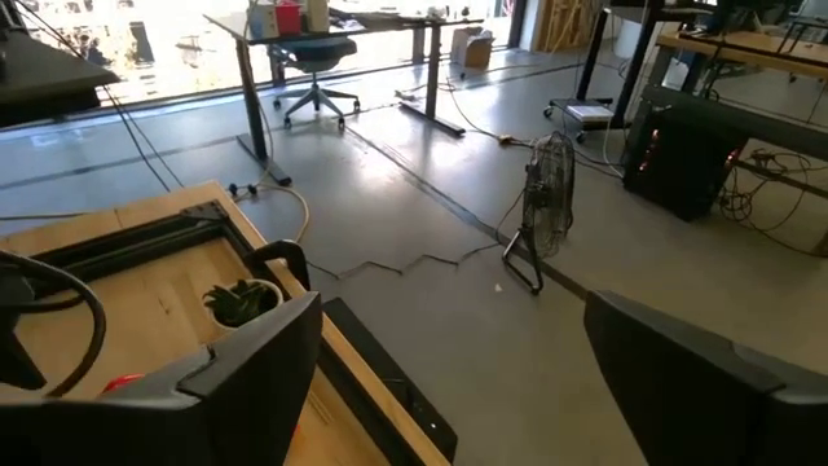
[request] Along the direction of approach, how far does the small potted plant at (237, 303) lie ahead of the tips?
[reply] 11.4 in in the pointing direction.
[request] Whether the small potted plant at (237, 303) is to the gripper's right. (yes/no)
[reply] No
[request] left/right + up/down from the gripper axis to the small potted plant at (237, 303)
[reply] The gripper should go 8.1 in to the left and 6.6 in down.
